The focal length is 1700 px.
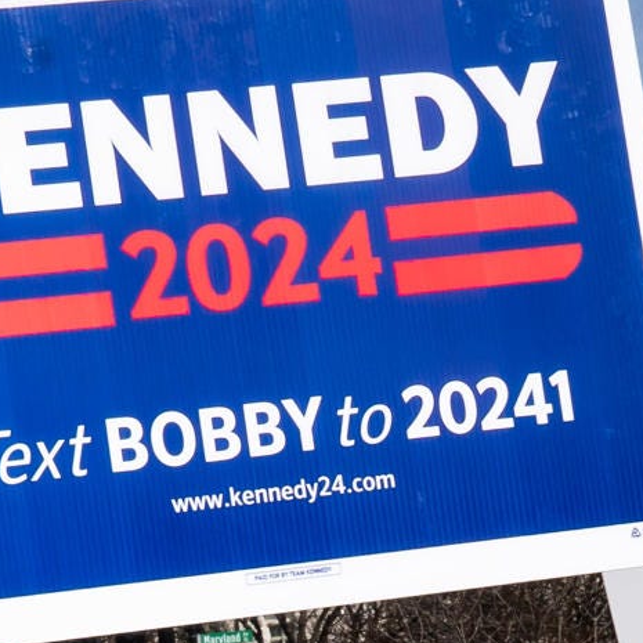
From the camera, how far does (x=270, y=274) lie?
354 cm

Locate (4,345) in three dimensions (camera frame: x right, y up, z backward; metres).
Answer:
(-0.64, -0.05, -3.40)

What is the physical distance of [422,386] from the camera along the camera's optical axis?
11.6ft

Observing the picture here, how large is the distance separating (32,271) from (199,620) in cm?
78

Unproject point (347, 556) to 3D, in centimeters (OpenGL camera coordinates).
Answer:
(5, -48, -345)

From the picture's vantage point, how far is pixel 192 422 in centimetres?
346

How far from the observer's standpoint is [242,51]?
3.61 metres

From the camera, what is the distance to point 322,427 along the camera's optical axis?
349 centimetres

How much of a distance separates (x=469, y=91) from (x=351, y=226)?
1.32 ft

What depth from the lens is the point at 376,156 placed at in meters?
3.64

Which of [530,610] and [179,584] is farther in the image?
[530,610]

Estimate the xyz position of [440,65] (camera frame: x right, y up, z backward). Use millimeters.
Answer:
(256, 551, -3683)

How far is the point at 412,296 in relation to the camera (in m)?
3.59

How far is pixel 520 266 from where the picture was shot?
363cm

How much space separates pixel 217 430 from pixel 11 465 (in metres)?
0.42

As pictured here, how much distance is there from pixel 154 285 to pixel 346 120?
550 mm

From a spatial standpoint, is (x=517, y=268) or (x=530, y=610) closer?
(x=517, y=268)

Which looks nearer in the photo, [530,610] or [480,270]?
[480,270]

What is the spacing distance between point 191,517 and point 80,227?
0.64 metres

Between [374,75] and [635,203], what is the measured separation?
0.64 m

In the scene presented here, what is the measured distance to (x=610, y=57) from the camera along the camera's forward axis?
12.3 ft
